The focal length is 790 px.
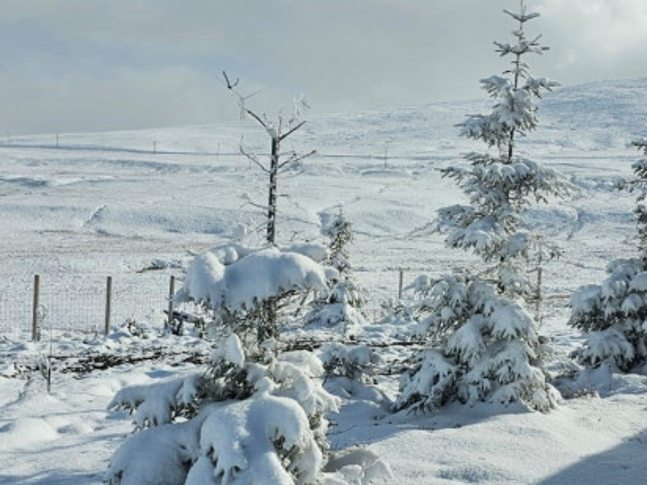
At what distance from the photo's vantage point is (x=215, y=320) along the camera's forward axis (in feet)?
18.9

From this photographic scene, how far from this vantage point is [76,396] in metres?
11.0

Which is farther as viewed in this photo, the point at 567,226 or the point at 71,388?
the point at 567,226

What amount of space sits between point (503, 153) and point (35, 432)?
22.1 feet

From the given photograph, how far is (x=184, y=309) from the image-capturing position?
19.8 m

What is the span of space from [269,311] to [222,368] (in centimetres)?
53

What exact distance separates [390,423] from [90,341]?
8600mm

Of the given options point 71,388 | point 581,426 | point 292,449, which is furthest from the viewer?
point 71,388

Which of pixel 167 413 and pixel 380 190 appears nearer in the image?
pixel 167 413

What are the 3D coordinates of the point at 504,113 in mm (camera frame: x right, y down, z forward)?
(2284, -1621, 9825)

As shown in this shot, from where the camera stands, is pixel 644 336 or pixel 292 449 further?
pixel 644 336

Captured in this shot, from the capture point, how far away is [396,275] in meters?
34.7

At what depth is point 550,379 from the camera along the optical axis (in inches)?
478

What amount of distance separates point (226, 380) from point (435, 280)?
4.70 meters

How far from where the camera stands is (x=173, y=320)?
17.9m

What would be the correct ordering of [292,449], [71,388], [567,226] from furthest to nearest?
[567,226], [71,388], [292,449]

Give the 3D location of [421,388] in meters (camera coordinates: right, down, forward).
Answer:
(1.19, 1.76, 9.51)

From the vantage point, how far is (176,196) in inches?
2545

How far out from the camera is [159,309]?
22.2 meters

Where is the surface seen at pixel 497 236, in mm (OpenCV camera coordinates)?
(2103, -77, 9483)

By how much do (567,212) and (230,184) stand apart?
30.5 m

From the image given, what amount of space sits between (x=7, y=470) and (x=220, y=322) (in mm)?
3528

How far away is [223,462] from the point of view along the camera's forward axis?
492 cm
